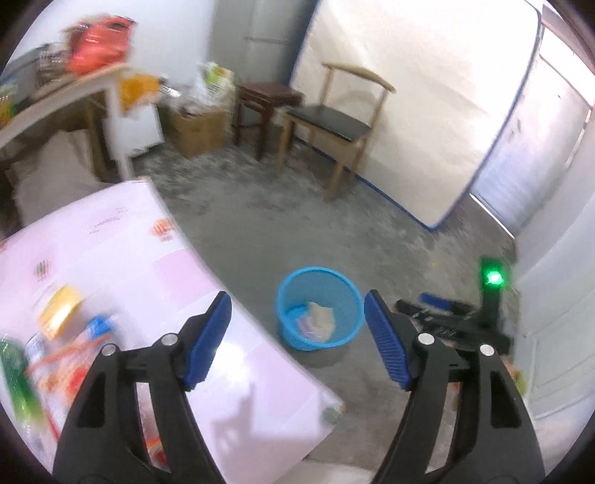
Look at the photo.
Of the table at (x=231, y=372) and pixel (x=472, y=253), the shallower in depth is the table at (x=231, y=372).
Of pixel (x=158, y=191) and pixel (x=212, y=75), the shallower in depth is pixel (x=158, y=191).
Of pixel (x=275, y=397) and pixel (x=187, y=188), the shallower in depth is pixel (x=275, y=397).
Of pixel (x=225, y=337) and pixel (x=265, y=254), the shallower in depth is pixel (x=225, y=337).
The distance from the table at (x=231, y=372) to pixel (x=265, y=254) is 70.7 cm.
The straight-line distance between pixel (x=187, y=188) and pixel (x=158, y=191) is 16.8 cm.
